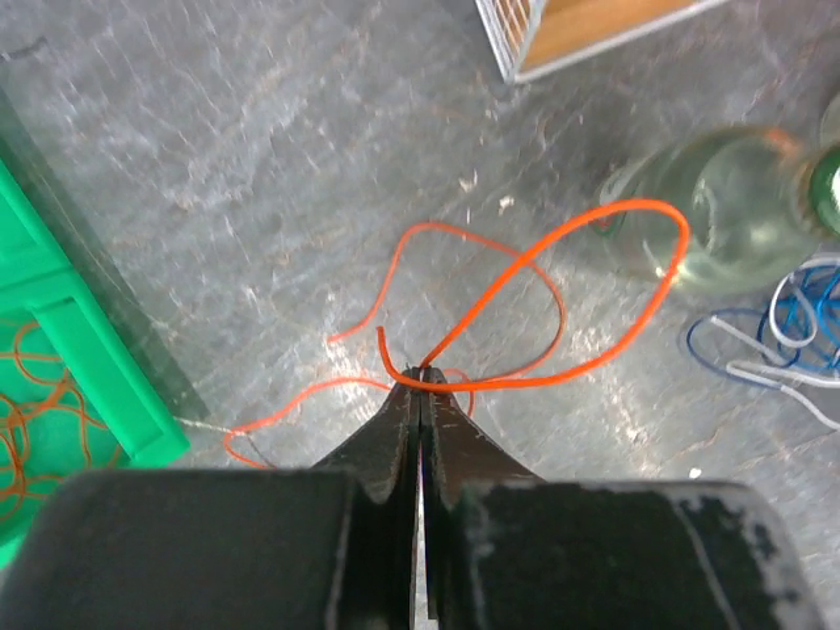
Q: How far is the green divided bin at pixel column 59, row 340 from the end of the gripper fingers? A rough figure will do.
A: 226 millimeters
Q: Which way to the bottle at pixel column 756, row 197 from the tool tip, left or right?
A: right
Q: The bottle at pixel column 756, row 197: how far in front of the fingers, along the direction the hand points? A rough figure will do.
A: 49 millimeters
